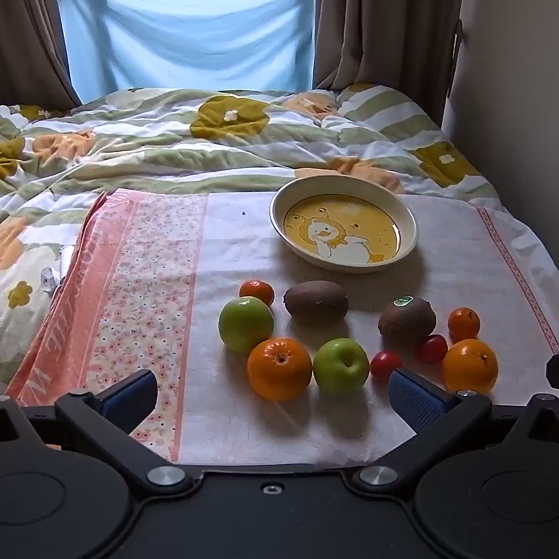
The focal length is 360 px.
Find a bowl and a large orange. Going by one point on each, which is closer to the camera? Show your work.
Bowl: at (298, 189), depth ≈ 51.7 cm
Large orange: at (279, 368), depth ≈ 30.5 cm
Compare the depths: 30.5 < 51.7
Closer: large orange
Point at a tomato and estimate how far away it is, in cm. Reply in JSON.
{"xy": [432, 351], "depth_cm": 34.3}
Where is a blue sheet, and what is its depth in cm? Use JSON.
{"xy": [225, 28], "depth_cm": 128.9}
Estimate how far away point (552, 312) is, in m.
0.39
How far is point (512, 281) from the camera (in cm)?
44.2
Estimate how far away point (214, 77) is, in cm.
144.6
